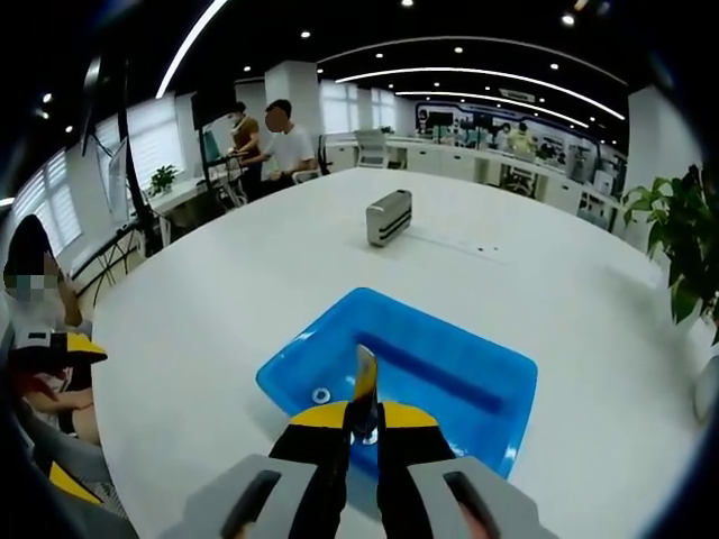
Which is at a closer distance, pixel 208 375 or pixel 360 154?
pixel 208 375

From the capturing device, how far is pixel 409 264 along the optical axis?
33.3cm

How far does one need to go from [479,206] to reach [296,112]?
3366 millimetres

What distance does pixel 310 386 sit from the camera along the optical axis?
0.181 m

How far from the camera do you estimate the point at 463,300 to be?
26.7 cm

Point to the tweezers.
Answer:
[365,380]

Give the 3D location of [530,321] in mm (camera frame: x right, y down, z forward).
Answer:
(200, 44, 229)

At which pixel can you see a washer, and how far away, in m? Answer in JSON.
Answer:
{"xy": [321, 396], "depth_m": 0.180}

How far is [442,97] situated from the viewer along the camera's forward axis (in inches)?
159.94

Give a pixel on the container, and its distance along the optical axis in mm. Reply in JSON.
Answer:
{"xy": [473, 376], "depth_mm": 167}

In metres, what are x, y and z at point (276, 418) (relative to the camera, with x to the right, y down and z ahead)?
(-0.071, 0.110, 0.164)

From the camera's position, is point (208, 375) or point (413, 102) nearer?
point (208, 375)

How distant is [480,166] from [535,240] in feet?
7.169

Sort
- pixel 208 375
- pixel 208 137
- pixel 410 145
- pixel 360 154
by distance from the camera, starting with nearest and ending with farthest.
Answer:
pixel 208 375 → pixel 208 137 → pixel 410 145 → pixel 360 154

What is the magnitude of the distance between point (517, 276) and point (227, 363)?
0.391 metres

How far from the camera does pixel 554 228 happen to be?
0.453 m

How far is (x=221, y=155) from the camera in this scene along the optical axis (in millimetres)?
1302

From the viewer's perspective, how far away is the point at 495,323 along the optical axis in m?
0.233

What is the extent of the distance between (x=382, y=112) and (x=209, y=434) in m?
6.121

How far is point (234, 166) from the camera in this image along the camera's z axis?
169.5 centimetres
